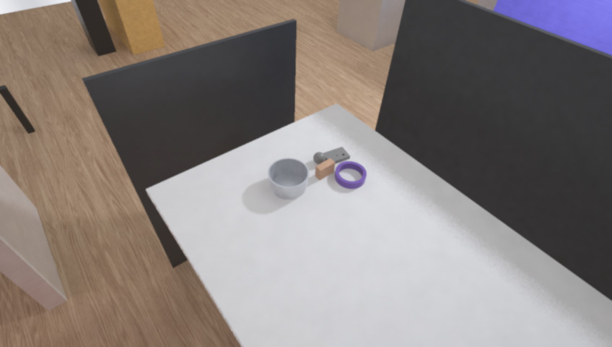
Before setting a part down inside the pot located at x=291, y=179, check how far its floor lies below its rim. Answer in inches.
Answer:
2.2 inches
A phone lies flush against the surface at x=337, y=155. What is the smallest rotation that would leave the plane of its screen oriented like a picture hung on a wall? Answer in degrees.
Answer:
90 degrees
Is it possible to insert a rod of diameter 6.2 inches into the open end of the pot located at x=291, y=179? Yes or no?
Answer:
no
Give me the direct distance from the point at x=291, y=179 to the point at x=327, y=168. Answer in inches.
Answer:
4.6 inches
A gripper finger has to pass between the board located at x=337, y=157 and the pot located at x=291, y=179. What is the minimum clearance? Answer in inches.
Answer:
4.0 inches
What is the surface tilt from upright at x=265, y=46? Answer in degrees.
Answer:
0 degrees
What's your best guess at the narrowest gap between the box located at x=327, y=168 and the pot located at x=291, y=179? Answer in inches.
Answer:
1.2 inches
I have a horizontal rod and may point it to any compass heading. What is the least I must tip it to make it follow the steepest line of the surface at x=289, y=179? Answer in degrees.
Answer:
0 degrees
